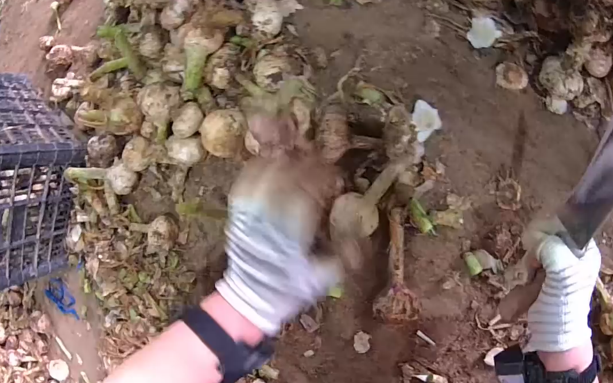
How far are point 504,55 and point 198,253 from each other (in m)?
0.499

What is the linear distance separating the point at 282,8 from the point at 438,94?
228 millimetres

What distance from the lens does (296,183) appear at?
0.270 meters

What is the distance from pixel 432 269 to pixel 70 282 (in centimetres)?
73.8

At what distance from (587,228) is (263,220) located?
0.876ft

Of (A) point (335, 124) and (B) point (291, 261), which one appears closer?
(B) point (291, 261)

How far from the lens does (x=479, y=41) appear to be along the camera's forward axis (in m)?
0.346

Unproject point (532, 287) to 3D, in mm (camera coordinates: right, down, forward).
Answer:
(208, 84, 271)

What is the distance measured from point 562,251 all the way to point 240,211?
27.2cm

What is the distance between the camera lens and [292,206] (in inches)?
10.53

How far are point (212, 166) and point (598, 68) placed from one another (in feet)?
1.742

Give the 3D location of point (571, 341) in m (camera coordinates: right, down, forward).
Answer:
(0.221, 0.118, 0.213)

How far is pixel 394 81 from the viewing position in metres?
0.402

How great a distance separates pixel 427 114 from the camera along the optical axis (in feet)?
1.244

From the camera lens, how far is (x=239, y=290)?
0.291 metres

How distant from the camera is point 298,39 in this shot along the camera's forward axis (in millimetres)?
435

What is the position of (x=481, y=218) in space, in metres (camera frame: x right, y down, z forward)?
(0.203, 0.027, 0.376)

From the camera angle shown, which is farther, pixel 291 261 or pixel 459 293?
pixel 459 293

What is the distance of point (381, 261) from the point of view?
418 mm

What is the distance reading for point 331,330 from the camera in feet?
1.471
